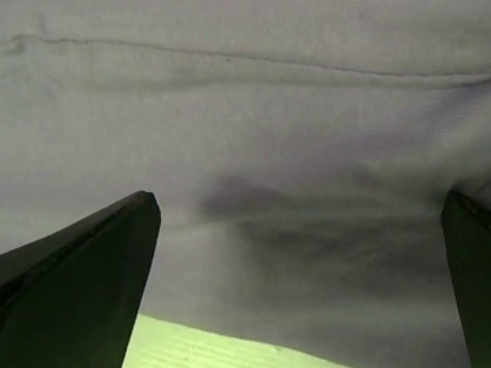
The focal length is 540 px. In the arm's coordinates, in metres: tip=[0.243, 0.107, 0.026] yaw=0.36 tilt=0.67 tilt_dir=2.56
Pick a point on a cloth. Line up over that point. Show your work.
Cloth: pixel (293, 26)
Where the gripper would land: (325, 184)
Error right in the picture ≈ -0.010 m
Error up in the picture ≈ 0.048 m
Picture right, in the arm's axes = (cos(yaw), sin(yaw)) = (cos(0.36), sin(0.36)) = (0.936, 0.352)
Picture up, in the arm's axes = (-sin(yaw), cos(yaw)) = (-0.352, 0.936)
Move = error right × picture right + error up × picture up = -0.010 × (0.936, 0.352) + 0.048 × (-0.352, 0.936) = (-0.026, 0.041) m
Goal = tip + move = (0.243, 0.107) + (-0.026, 0.041) = (0.217, 0.148) m
Length of the move = √((-0.026)² + 0.041²) = 0.049 m
Lined up before moving (within 0.02 m)? 0.049 ≥ 0.02, so no
